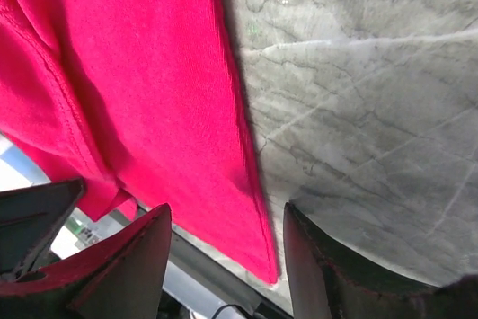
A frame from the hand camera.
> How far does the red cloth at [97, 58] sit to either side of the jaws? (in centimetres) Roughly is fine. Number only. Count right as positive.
-5
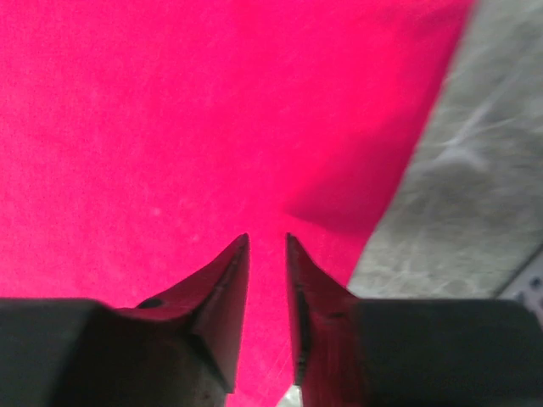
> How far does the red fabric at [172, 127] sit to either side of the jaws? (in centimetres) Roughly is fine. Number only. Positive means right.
-4
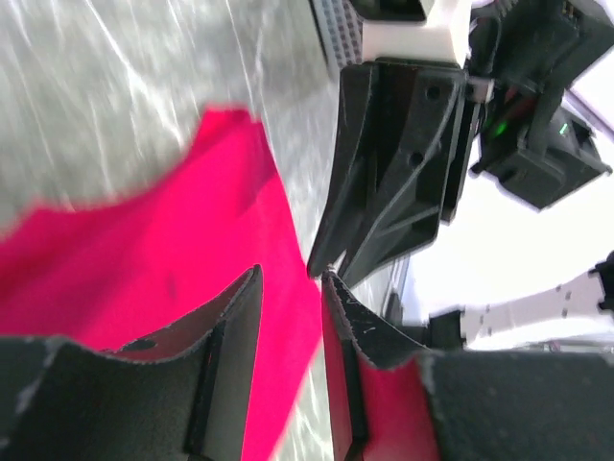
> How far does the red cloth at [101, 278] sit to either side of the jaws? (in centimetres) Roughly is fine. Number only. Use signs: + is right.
-9
